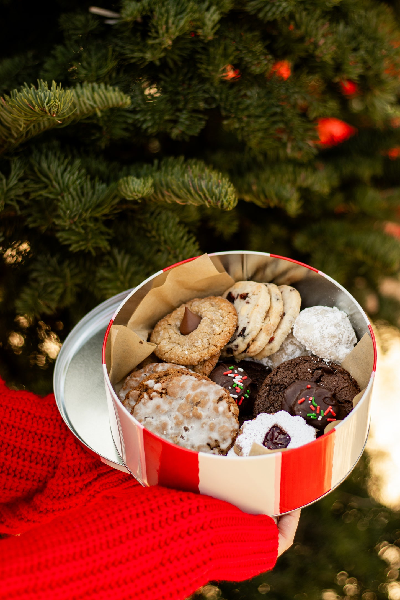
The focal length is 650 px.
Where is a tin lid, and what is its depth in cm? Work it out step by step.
Location: (87, 383)
Endpoints: (85, 315), (88, 448)
Size in pixels = √((88 − 85)² + (448 − 315)²) = 133 px
True size ≈ 11.6 cm
Distance from the camera = focal length × true size / size in pixels = 650 × 11.6 / 133 = 56.7 cm
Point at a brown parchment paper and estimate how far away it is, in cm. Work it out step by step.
Location: (158, 308)
Endpoints: (106, 365), (219, 261)
Size in pixels = √((219 − 106)² + (365 − 261)²) = 154 px
True size ≈ 13.5 cm
Distance from the camera = focal length × true size / size in pixels = 650 × 13.5 / 154 = 57.0 cm
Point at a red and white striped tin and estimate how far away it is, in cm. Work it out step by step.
Location: (253, 472)
Endpoints: (196, 491), (342, 289)
Size in pixels = √((342 − 196)² + (491 − 289)²) = 249 px
True size ≈ 17.4 cm
Distance from the camera = focal length × true size / size in pixels = 650 × 17.4 / 249 = 45.4 cm
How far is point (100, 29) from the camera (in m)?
0.524
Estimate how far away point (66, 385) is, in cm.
56.1
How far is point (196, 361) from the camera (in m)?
0.553
